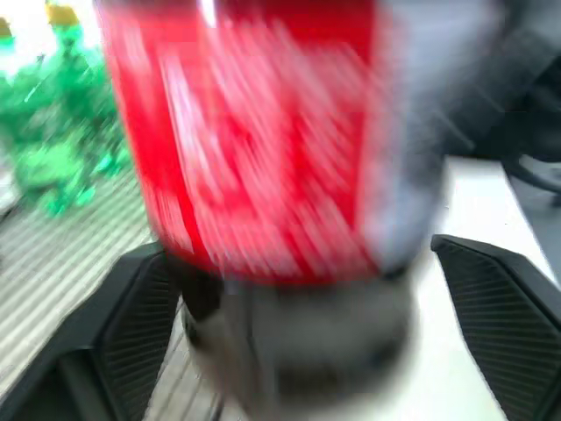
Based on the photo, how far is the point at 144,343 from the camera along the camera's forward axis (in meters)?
0.068

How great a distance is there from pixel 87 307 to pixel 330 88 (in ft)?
0.189

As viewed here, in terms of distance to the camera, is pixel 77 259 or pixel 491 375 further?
pixel 77 259

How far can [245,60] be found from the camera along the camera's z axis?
0.181 ft

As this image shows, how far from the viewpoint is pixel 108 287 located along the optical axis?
67mm

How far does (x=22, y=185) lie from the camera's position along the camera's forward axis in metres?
0.292

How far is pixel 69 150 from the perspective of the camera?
0.300m

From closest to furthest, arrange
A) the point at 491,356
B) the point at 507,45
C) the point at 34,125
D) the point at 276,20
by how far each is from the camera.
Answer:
the point at 276,20 → the point at 491,356 → the point at 507,45 → the point at 34,125

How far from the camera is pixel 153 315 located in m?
0.073

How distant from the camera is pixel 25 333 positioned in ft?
0.740

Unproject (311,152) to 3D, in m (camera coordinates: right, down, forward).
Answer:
(0.005, -0.010, 0.058)

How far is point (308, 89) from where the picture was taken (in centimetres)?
5.6

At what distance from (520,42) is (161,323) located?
4.81 inches

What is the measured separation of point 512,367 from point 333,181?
0.050 m

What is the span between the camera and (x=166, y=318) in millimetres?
79

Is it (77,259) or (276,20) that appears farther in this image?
(77,259)

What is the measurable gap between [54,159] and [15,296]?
4.54 inches

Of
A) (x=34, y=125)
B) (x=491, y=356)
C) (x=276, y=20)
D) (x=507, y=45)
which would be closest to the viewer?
(x=276, y=20)

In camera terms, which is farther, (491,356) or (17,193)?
(17,193)

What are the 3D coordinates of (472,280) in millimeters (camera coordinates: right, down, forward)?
(45, 16, 80)

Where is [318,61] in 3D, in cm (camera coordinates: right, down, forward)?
(0.6, -2.3, 5.3)

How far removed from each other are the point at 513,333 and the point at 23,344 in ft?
0.879

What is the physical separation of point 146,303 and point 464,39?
78mm
